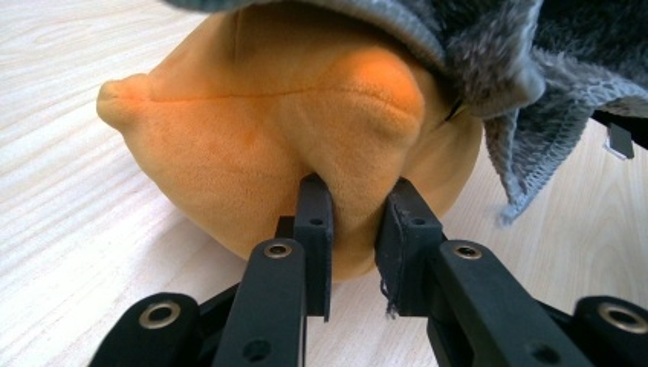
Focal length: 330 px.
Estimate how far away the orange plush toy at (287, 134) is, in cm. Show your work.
Actual span ≈ 7.9 cm
Edge pixels: (200, 227), (380, 36)
Span in pixels = √((380 − 200)² + (227 − 36)²) = 262 px
Depth = focal length × actual span / span in pixels = 330 × 7.9 / 262 = 10.0 cm
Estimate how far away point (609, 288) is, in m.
0.203
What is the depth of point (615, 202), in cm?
25.7
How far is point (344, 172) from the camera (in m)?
0.086
